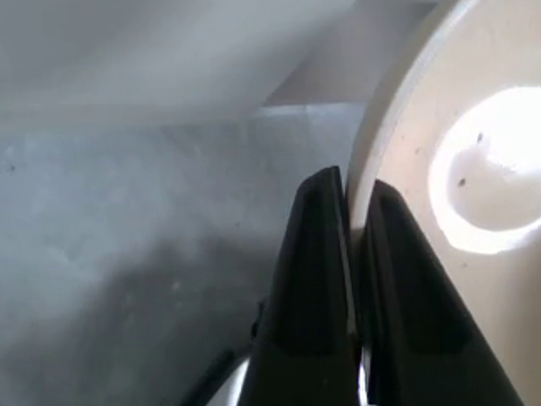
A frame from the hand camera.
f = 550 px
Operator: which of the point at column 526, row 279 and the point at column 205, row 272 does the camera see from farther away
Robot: The point at column 205, row 272.
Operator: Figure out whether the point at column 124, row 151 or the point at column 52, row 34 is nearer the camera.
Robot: The point at column 52, row 34.
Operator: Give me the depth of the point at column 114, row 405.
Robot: 71.3 cm.
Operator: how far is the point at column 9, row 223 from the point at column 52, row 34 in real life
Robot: 38.3 cm.
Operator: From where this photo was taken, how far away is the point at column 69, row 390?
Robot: 69.6 cm.
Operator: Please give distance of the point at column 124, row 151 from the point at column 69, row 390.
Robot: 31.2 cm.
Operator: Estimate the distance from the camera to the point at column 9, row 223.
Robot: 68.9 cm.
